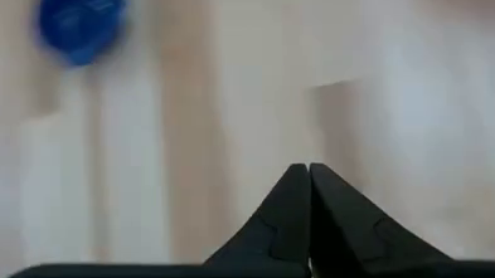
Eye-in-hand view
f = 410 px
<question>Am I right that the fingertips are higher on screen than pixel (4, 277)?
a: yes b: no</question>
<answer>a</answer>
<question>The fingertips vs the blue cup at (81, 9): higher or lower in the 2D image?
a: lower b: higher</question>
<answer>a</answer>
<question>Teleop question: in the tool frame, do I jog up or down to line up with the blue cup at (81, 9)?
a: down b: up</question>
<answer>b</answer>
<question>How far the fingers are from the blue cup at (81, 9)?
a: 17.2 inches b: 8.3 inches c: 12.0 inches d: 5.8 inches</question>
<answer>b</answer>
